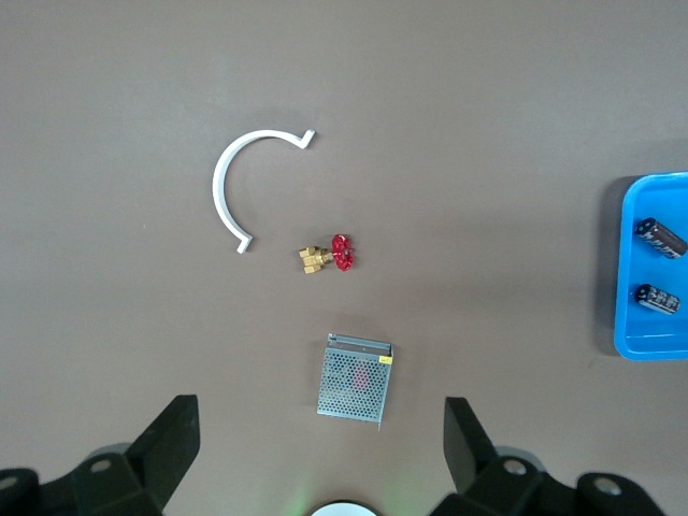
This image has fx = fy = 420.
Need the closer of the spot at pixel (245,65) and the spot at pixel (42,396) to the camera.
spot at pixel (245,65)
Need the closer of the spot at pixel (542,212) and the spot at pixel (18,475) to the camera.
spot at pixel (18,475)
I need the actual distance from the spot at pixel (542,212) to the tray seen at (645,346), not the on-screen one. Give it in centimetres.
25.0
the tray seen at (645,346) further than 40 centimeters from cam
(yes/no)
yes
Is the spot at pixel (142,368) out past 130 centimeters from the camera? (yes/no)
no
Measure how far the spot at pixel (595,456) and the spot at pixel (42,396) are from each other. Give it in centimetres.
91.1
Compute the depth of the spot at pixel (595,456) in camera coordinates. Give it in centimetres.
66.2
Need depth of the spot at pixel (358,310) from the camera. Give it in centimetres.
63.1
